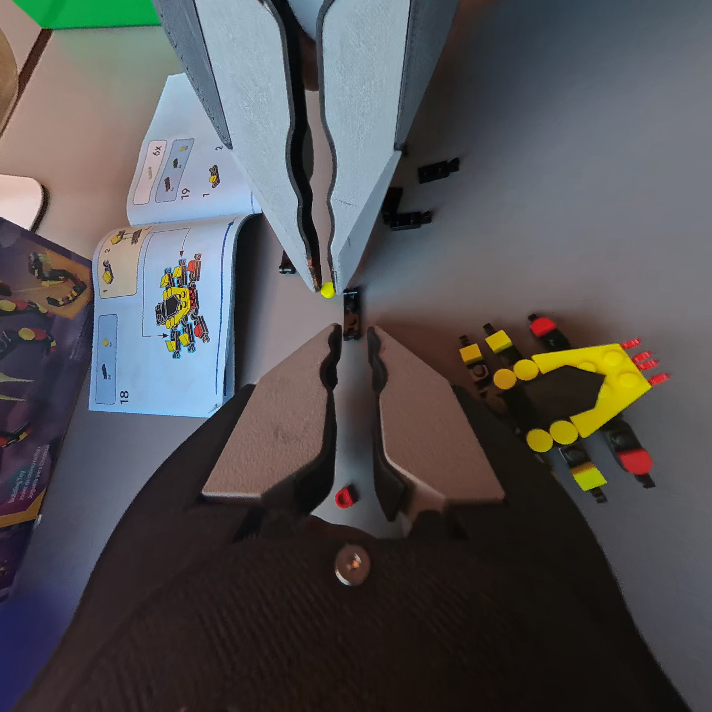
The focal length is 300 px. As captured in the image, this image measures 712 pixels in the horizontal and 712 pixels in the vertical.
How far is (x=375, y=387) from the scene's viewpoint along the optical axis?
4.36 inches

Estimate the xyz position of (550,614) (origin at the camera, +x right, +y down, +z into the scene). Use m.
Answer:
(0.029, 0.038, 0.044)

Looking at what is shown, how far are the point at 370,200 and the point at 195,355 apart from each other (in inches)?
4.82

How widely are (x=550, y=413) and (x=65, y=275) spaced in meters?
0.257

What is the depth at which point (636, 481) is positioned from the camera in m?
0.118

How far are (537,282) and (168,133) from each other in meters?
0.270

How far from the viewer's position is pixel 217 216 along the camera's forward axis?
0.196 m

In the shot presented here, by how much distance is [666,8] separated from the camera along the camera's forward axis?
0.513 ft

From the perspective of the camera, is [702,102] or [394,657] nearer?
[394,657]

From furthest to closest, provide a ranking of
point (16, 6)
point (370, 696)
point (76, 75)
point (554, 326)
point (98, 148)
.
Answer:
1. point (16, 6)
2. point (76, 75)
3. point (98, 148)
4. point (554, 326)
5. point (370, 696)

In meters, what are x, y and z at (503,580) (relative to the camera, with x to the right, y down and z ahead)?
(0.024, 0.036, 0.048)

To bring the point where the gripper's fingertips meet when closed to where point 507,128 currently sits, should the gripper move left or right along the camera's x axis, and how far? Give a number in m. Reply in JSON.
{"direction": "right", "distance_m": 0.083}

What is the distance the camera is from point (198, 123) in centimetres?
21.7

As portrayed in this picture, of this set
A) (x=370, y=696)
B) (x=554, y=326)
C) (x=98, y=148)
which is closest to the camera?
(x=370, y=696)

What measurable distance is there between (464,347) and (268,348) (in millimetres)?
103

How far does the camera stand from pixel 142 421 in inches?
6.91

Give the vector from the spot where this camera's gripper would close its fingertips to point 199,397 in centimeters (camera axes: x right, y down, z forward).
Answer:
(-8.5, 3.7, 1.0)

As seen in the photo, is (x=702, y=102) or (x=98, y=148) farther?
(x=98, y=148)

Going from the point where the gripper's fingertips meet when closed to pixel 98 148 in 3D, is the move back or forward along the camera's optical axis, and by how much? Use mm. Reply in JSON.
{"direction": "forward", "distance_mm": 88}

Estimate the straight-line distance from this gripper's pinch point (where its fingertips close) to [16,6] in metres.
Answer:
0.546

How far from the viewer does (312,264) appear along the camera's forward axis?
133 millimetres

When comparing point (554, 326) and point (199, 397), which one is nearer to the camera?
point (554, 326)

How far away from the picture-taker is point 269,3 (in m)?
0.086

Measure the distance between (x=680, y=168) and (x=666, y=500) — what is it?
0.484 feet

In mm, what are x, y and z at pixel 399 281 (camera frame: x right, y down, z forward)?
(23, -40, 158)

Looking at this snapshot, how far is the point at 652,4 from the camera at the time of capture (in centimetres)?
15.9

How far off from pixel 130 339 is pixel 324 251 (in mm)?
126
